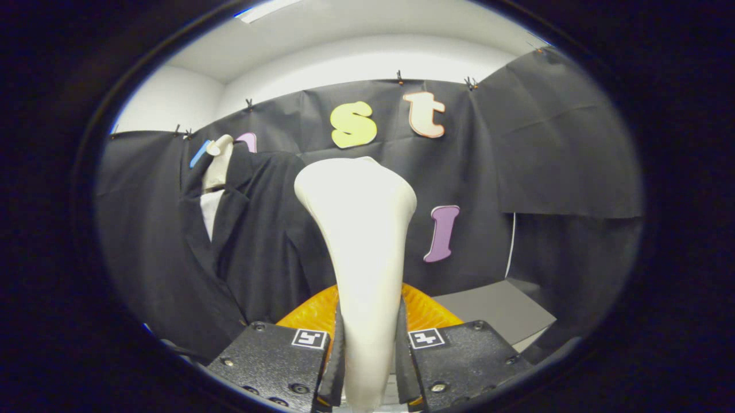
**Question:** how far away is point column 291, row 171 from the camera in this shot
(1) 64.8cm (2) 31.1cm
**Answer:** 2

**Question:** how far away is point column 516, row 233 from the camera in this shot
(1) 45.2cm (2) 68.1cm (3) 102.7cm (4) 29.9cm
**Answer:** 2

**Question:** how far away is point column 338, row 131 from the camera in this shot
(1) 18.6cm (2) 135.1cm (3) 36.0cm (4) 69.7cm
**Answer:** 4

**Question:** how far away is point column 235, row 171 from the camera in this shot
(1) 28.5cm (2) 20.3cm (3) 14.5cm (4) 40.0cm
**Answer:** 1

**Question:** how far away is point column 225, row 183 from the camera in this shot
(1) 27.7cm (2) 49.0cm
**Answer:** 1

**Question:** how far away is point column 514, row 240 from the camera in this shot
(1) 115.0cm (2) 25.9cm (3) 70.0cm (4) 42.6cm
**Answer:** 3

